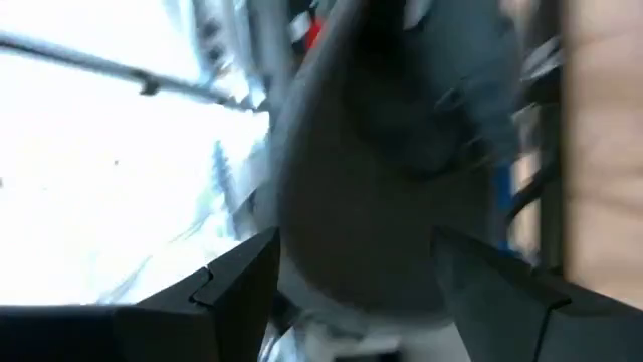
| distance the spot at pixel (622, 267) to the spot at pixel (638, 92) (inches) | 10.5 |
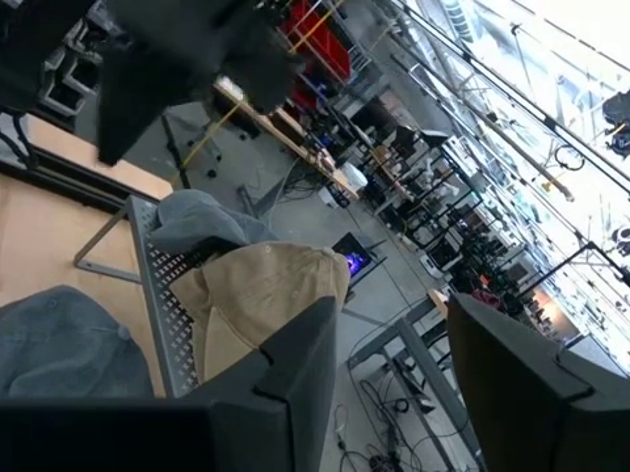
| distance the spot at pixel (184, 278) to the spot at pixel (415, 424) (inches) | 117.5 |
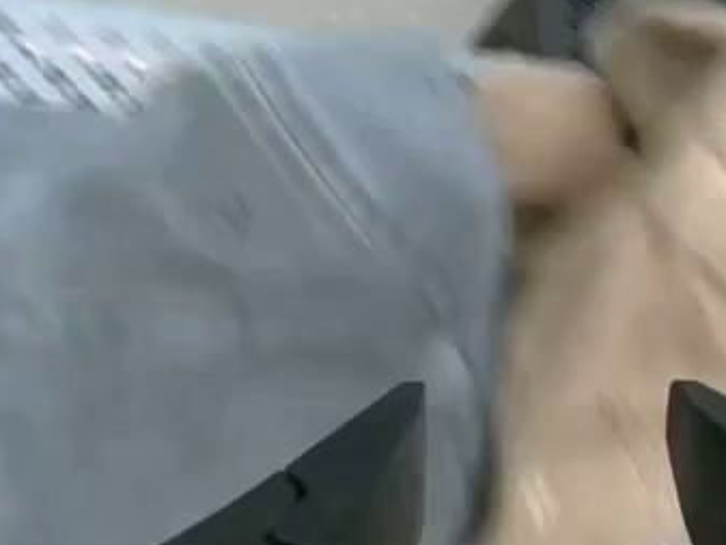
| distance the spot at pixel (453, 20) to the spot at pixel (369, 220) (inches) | 46.2 |
